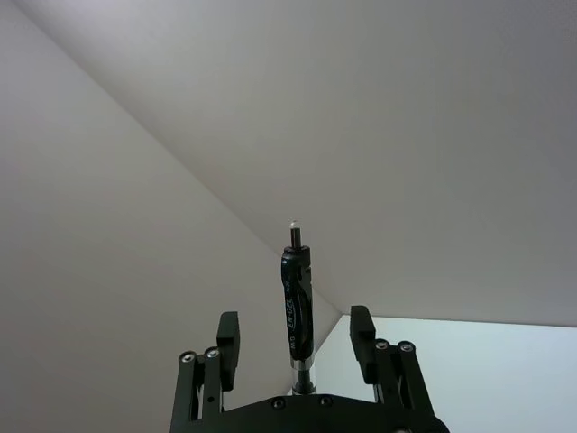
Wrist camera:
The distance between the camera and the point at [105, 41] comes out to 67.4 cm.
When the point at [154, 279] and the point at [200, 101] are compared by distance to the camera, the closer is the point at [200, 101].
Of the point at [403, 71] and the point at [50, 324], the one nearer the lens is the point at [403, 71].
